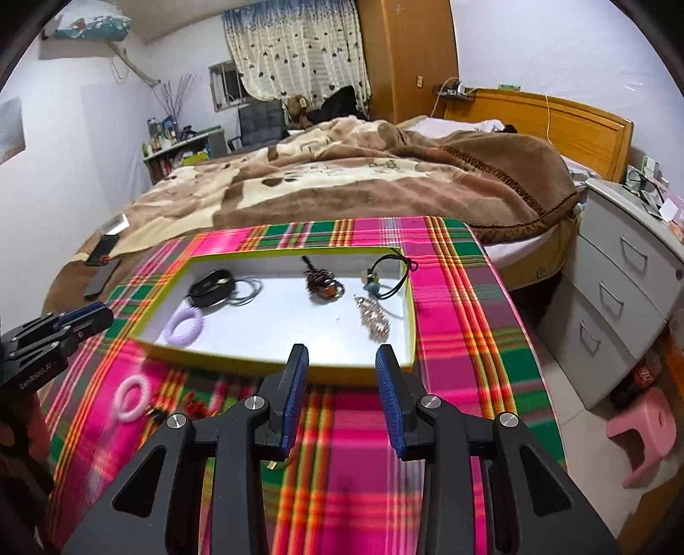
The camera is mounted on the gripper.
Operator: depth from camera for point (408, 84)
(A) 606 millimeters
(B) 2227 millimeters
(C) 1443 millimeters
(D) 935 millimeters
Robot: (C) 1443 millimeters
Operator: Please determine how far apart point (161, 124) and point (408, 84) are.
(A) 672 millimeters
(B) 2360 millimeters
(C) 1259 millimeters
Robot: (B) 2360 millimeters
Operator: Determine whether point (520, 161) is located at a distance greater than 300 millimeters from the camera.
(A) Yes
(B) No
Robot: (A) Yes
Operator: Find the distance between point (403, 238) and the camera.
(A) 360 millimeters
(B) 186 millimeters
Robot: (A) 360 millimeters
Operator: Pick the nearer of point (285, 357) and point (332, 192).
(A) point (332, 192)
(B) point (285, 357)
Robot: (B) point (285, 357)
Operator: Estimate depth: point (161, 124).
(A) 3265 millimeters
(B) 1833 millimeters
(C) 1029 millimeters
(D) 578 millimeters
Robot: (B) 1833 millimeters
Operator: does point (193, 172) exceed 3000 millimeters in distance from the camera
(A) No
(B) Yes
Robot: (A) No
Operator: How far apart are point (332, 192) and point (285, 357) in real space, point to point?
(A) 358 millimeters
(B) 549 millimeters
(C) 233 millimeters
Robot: (B) 549 millimeters
